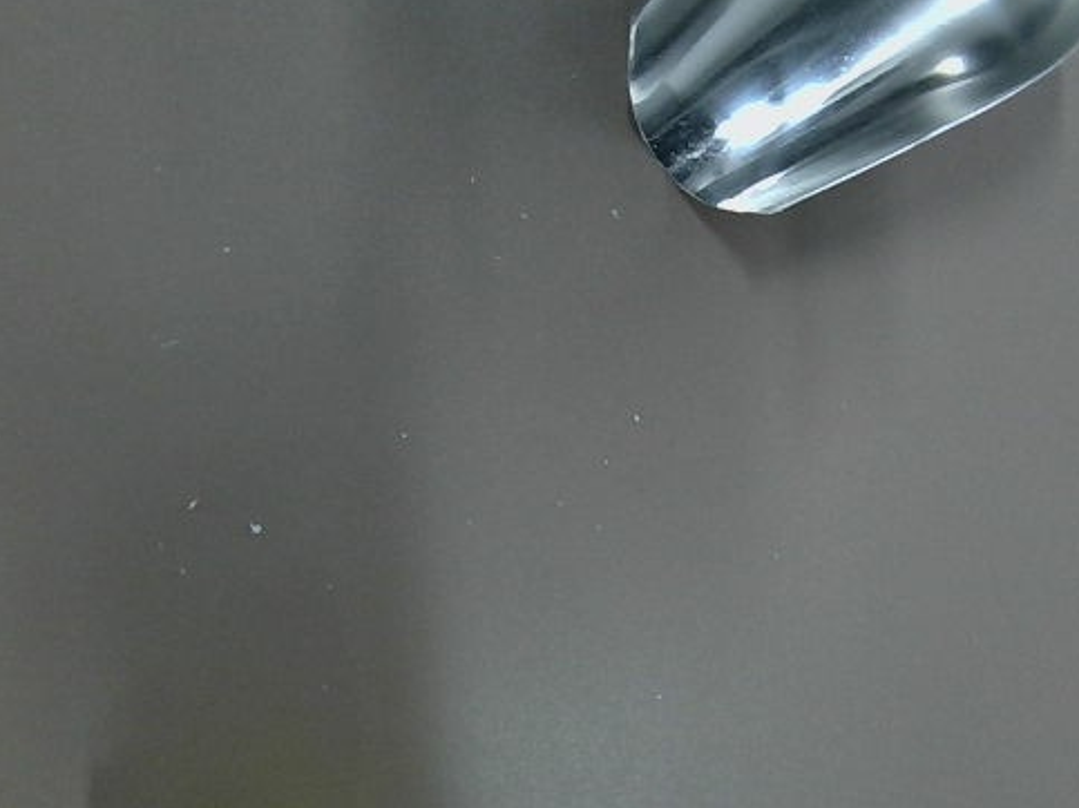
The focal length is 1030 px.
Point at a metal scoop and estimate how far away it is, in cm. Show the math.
Position in the image: (885, 30)
Edge pixels: (628, 47), (1077, 47)
Span in the image = 1077 − 628 = 449 px
Real span ≈ 12.7 cm
Depth = focal length × real span / span in the image = 1030 × 12.7 / 449 = 29.1 cm
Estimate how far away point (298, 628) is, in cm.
31.3
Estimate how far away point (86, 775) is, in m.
0.309
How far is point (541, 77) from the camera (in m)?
0.313
